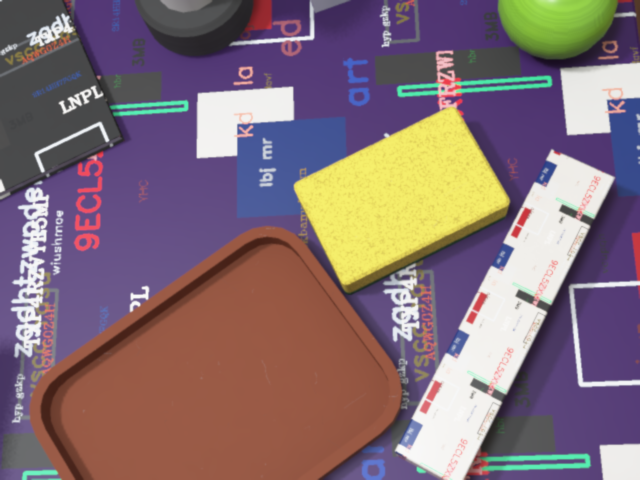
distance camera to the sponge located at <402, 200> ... 574 millimetres
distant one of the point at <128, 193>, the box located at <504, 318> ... the point at <128, 193>
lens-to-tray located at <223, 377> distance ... 584 millimetres
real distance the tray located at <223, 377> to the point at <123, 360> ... 65 millimetres
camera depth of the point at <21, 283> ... 619 millimetres
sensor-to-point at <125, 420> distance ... 583 millimetres
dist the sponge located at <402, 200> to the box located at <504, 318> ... 94 millimetres
